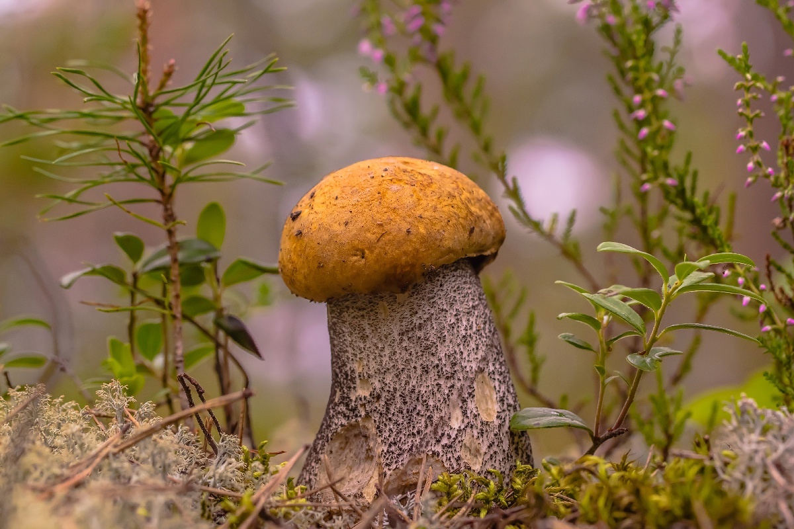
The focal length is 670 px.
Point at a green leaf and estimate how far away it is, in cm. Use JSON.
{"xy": [708, 328], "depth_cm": 16.2}
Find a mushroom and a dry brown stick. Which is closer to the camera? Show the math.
Mushroom: at (402, 326), depth ≈ 19.1 cm
Dry brown stick: at (182, 416), depth ≈ 14.8 cm
Depths: 14.8 < 19.1
Closer to the camera: dry brown stick
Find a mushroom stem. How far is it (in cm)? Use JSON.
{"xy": [416, 387], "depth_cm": 19.0}
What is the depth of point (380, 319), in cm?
19.2
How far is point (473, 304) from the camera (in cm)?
20.0
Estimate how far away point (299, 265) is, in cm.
18.4
